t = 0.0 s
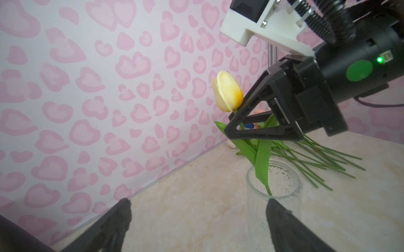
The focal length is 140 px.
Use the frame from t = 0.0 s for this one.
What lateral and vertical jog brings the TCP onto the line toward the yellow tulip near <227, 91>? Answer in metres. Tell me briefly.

0.036 m right and 0.050 m up, then it's aligned.

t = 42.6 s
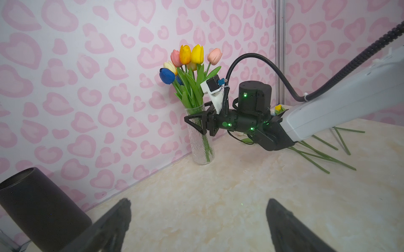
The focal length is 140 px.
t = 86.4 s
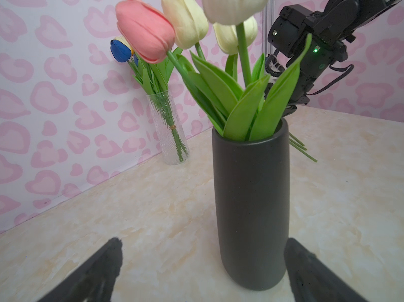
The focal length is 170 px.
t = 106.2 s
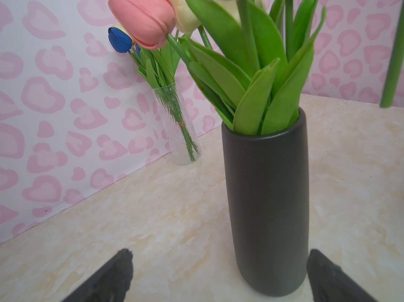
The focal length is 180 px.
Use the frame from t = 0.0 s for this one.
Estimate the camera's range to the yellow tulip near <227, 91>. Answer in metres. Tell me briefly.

0.154 m.

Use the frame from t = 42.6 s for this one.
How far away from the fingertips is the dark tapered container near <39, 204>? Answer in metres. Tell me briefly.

Something like 0.422 m.

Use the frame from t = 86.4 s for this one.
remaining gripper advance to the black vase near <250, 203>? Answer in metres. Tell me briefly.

Roughly 0.058 m.

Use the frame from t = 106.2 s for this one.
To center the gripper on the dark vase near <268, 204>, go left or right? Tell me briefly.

right

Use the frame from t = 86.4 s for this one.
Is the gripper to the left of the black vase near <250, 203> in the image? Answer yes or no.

Yes

